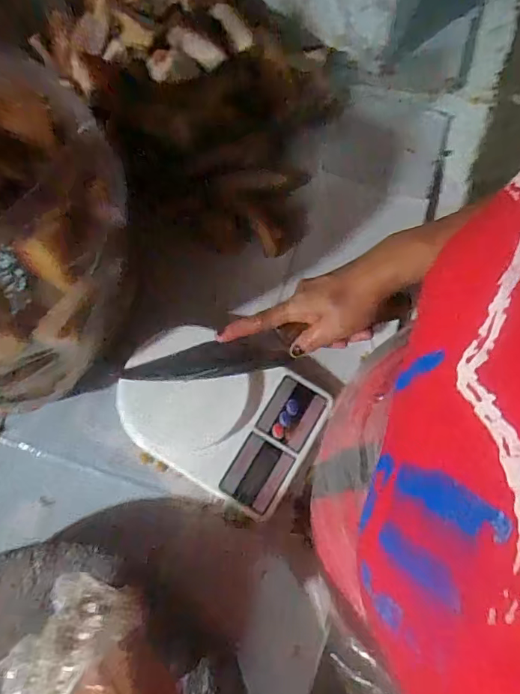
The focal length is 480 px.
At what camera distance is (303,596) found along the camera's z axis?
47.8 centimetres

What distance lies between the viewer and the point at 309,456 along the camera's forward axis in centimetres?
51.6

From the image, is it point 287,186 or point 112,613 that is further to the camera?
point 287,186

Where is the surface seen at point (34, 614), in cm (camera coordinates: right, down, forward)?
(-20.5, 24.4, 44.1)

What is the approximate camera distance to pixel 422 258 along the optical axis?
15.39 inches

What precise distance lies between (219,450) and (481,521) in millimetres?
359

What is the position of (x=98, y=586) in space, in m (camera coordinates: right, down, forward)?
(-0.128, 0.189, 0.383)

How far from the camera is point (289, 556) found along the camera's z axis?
49.1 centimetres

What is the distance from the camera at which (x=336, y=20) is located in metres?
0.67

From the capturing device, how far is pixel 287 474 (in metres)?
0.51

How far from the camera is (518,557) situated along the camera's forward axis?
6.48 inches

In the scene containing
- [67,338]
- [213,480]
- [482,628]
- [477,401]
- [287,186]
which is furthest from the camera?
[287,186]

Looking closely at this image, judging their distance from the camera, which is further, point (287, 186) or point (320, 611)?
point (287, 186)

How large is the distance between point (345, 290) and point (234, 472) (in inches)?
9.03

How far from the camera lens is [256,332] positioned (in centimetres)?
43.3

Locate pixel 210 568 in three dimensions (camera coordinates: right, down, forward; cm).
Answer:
(-5.0, 22.1, 48.3)

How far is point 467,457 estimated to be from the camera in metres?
0.20

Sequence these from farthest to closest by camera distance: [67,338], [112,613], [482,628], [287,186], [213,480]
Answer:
[287,186]
[213,480]
[67,338]
[112,613]
[482,628]

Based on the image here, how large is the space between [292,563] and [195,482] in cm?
12.8

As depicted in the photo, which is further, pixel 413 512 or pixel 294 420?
pixel 294 420

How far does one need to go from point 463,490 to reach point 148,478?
1.293ft

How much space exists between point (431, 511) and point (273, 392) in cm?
33.8

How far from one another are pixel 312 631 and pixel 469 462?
35.7 centimetres
